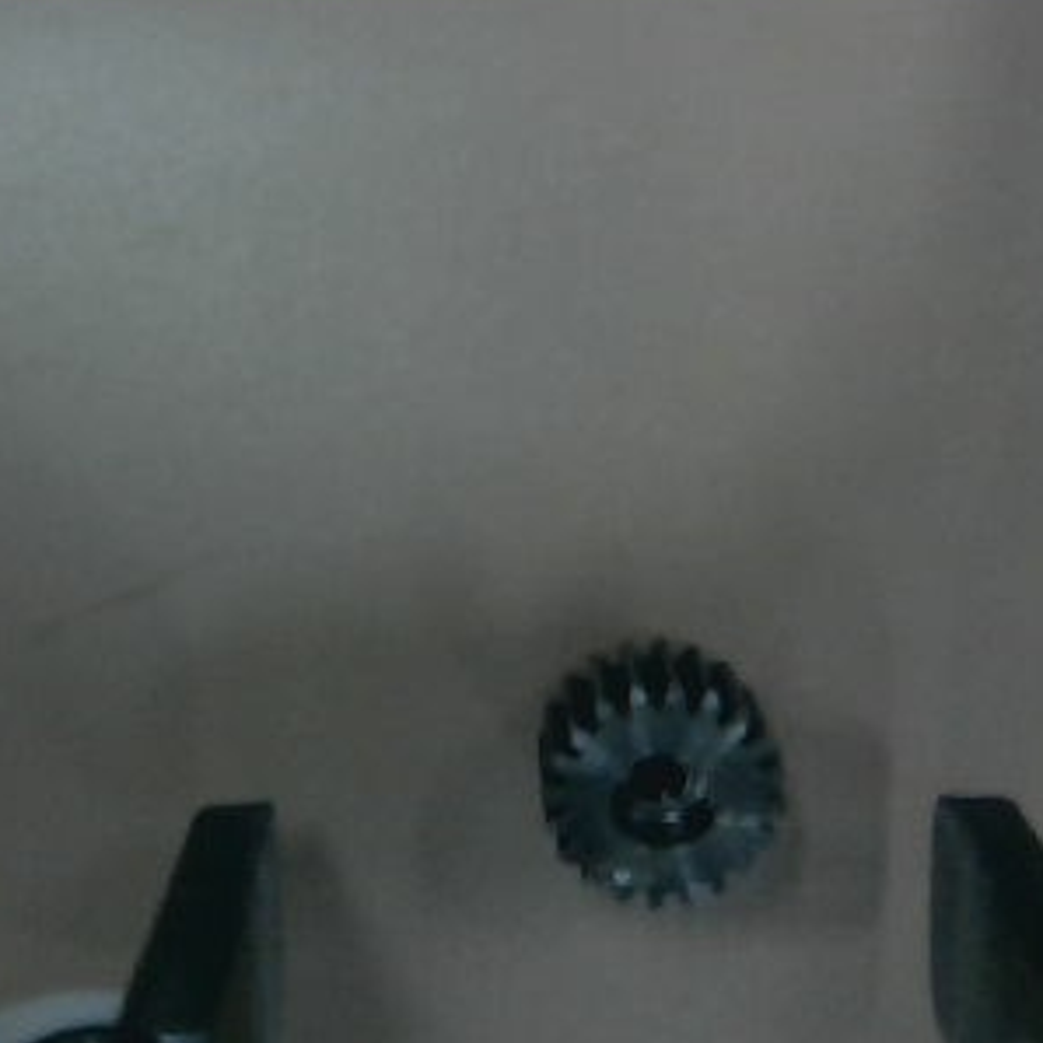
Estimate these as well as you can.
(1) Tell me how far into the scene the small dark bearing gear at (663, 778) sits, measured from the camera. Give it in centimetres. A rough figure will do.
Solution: 16
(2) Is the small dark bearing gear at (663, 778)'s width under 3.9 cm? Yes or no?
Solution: yes
